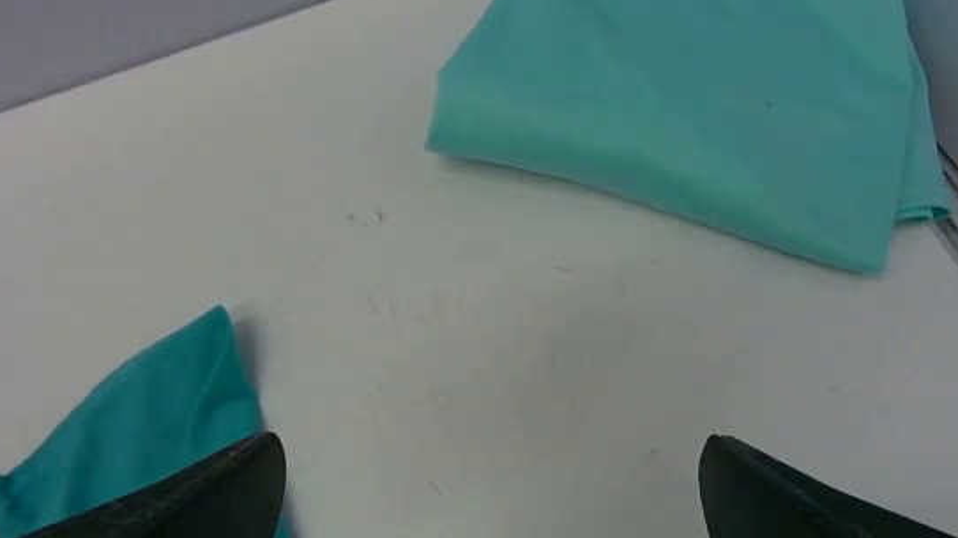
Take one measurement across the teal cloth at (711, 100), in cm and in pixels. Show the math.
Physical size ≈ 26.2 cm
Edges: (437, 100), (927, 100)
Size in pixels = 927 - 437 = 490 px
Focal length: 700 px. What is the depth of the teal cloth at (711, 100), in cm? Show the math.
Distance from the camera = focal length · physical size / size in pixels = 700 · 26.2 / 490 = 37.4 cm
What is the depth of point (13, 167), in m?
0.42
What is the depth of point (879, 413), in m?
0.31
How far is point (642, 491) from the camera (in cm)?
30.9
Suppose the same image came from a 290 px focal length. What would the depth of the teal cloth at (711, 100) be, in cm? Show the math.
Distance from the camera = focal length · physical size / size in pixels = 290 · 26.2 / 490 = 15.5 cm
